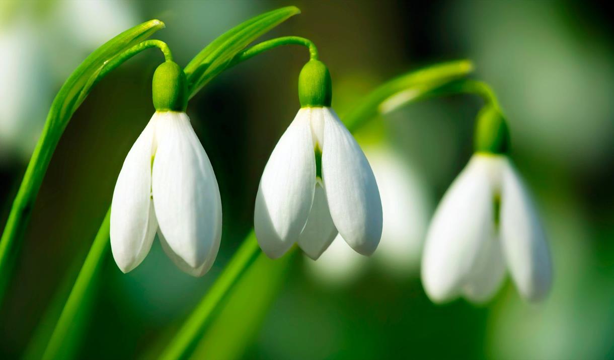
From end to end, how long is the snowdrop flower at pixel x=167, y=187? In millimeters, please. About 24 mm
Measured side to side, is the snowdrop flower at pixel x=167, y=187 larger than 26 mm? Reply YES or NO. NO
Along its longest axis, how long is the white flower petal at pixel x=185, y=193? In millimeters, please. About 20 mm
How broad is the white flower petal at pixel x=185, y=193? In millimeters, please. About 8 mm
